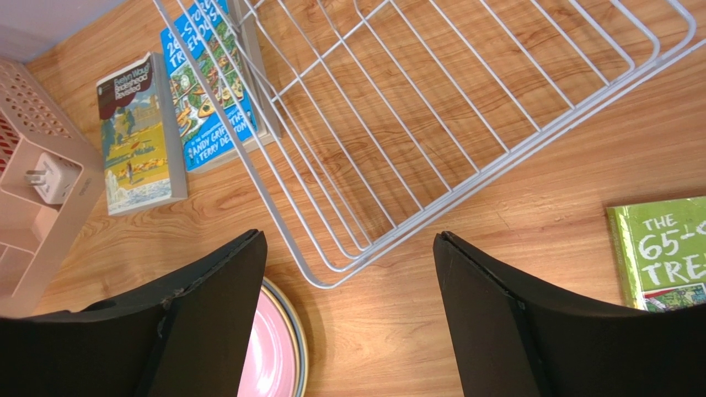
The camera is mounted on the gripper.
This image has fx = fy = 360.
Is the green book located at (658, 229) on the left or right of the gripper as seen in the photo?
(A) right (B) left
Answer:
A
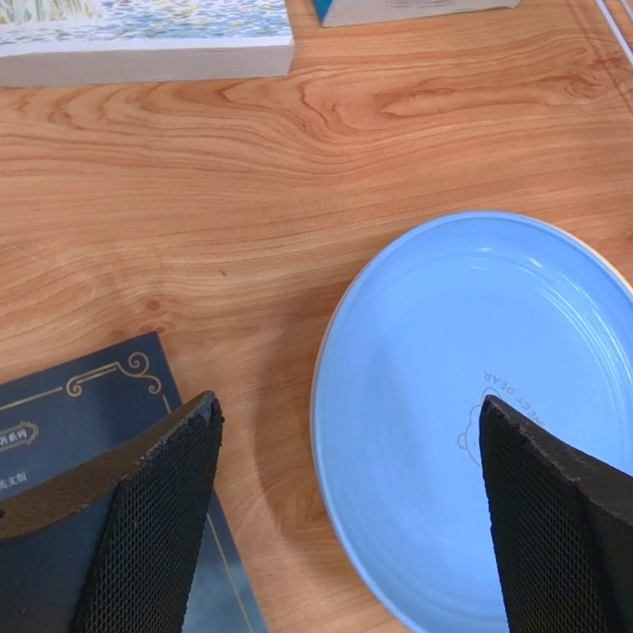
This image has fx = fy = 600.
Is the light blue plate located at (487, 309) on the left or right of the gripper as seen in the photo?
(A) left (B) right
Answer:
B
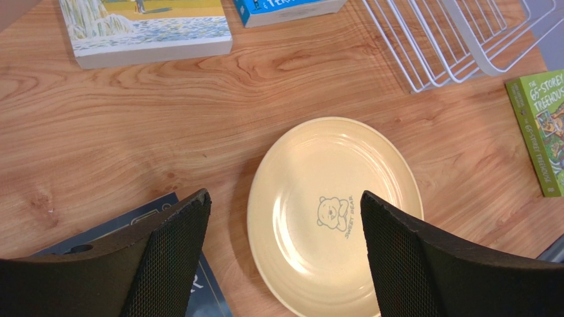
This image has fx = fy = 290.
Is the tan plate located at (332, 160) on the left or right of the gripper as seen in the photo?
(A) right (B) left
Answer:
A
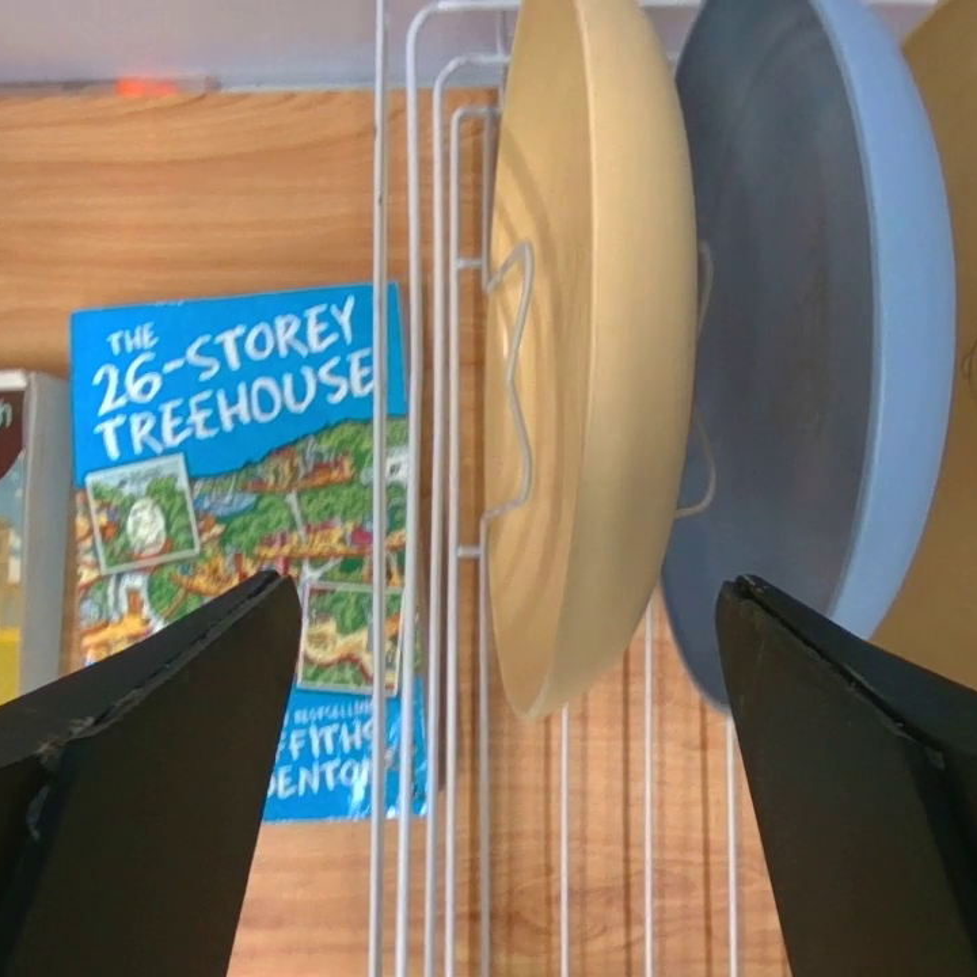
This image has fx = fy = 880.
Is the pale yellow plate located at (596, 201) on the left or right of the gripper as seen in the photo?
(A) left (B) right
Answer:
B
